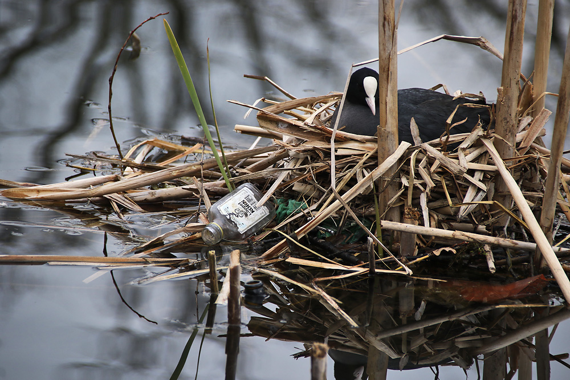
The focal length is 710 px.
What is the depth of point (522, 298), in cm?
112.3
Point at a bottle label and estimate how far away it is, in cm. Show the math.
Pixel: (243, 209)
Endpoints: (223, 203), (264, 217)
Apparent span = sqrt((264 - 223)**2 + (217 - 203)**2) = 43 px
Real span ~ 8.1 cm
Depth = focal length * real span / apparent span = 710 * 8.1 / 43 = 133.7 cm
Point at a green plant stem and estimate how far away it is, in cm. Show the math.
Pixel: (194, 99)
Endpoints: (165, 19), (229, 190)
Apparent span = sqrt((229 - 165)**2 + (190 - 19)**2) = 183 px
Real span ~ 31.5 cm
Depth = focal length * real span / apparent span = 710 * 31.5 / 183 = 122.2 cm
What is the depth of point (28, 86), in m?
2.001
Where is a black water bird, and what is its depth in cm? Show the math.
Pixel: (408, 108)
Endpoints: (337, 108), (490, 118)
Apparent span = sqrt((490 - 337)**2 + (118 - 108)**2) = 153 px
Real span ~ 30.5 cm
Depth = focal length * real span / apparent span = 710 * 30.5 / 153 = 141.5 cm
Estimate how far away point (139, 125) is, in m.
1.922
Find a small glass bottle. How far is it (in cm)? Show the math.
Pixel: (237, 216)
Endpoints: (202, 237), (268, 200)
Apparent span = sqrt((268 - 202)**2 + (237 - 200)**2) = 76 px
Real span ~ 14.0 cm
Depth = focal length * real span / apparent span = 710 * 14.0 / 76 = 130.8 cm
